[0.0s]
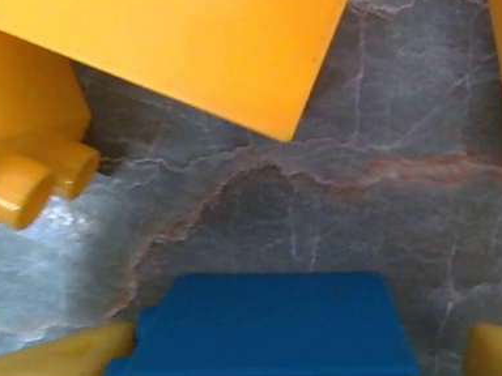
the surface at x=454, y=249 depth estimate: 3.7 in
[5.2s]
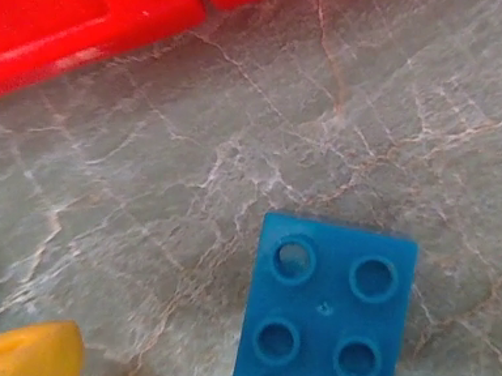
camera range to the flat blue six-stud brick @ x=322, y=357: 4.0 in
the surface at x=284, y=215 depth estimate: 4.2 in
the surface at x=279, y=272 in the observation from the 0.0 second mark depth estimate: 3.8 in
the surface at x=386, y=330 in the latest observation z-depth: 4.0 in
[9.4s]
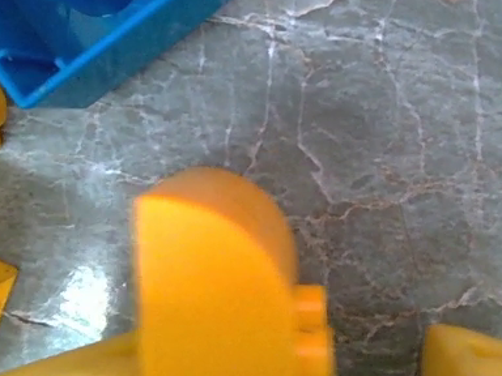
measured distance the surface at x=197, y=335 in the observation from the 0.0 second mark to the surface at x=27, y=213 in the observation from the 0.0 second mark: 1.1 in
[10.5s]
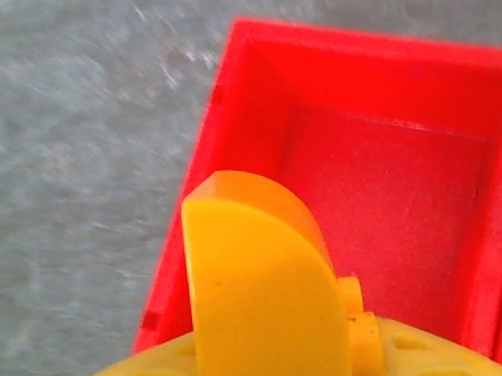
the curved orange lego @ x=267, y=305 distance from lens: 2.5 in
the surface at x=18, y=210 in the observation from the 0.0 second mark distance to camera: 2.7 in
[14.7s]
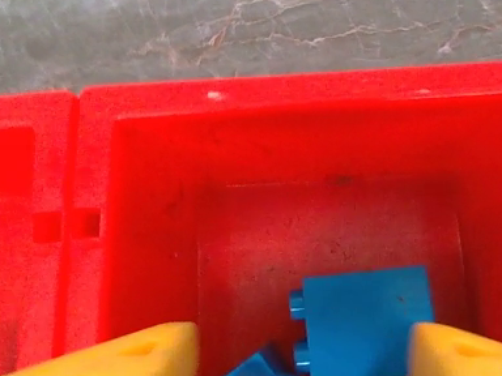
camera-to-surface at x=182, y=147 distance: 5.6 in
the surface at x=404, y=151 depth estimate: 6.0 in
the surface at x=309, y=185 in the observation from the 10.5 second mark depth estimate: 10.3 in
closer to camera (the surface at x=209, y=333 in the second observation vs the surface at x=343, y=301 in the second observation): The surface at x=343, y=301 in the second observation
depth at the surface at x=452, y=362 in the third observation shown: 3.0 in
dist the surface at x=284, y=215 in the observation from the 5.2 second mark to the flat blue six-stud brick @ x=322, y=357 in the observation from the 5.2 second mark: 1.1 in
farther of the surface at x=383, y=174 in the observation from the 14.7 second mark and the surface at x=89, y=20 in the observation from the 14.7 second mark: The surface at x=89, y=20 in the observation from the 14.7 second mark
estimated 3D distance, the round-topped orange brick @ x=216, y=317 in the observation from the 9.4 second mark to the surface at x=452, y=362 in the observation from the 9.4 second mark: 1.5 in
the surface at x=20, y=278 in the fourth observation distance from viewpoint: 12.4 in
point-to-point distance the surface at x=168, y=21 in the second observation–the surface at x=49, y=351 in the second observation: 2.4 in
